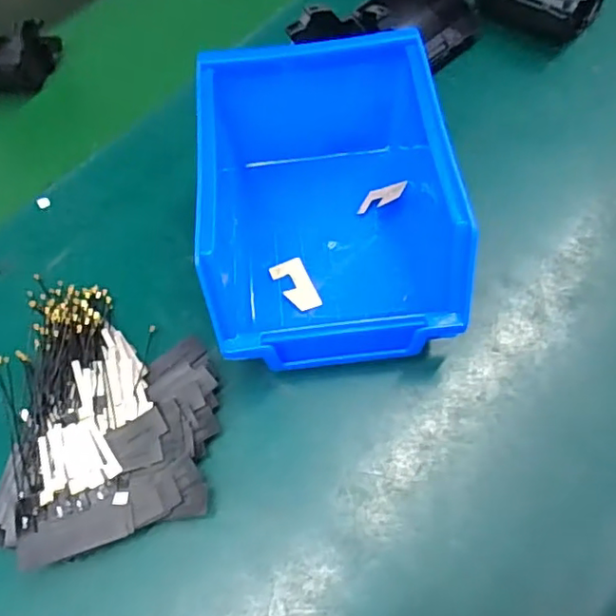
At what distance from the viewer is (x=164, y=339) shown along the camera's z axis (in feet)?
0.937

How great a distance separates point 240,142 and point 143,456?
170 millimetres

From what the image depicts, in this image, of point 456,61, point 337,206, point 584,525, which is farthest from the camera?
point 456,61

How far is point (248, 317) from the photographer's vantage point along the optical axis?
0.284 m

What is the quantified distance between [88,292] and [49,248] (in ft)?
0.148

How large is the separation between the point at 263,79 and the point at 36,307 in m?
0.160

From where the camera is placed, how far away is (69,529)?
23.6 cm

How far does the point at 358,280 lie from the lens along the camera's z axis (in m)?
0.291

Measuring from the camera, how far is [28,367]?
0.887ft

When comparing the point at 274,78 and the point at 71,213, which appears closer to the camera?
the point at 274,78

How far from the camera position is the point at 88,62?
0.415 m

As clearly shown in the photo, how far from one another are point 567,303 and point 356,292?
0.104m

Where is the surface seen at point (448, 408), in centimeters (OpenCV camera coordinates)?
(6.4, 4.6, 26.8)

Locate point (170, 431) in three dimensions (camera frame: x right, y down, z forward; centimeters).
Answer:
(-6.0, 5.4, 25.7)

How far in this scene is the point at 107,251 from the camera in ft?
1.036

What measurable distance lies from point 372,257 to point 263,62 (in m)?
0.109

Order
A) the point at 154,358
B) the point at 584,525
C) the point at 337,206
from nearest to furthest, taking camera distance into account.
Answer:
1. the point at 584,525
2. the point at 154,358
3. the point at 337,206

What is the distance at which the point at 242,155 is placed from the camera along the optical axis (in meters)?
0.322

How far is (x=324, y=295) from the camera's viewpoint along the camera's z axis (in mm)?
289

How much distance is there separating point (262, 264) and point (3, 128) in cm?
22.9

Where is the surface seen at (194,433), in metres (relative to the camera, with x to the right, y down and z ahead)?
(-0.050, 0.055, 0.259)

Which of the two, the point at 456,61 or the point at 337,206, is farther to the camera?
the point at 456,61

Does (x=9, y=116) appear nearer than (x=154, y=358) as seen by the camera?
No
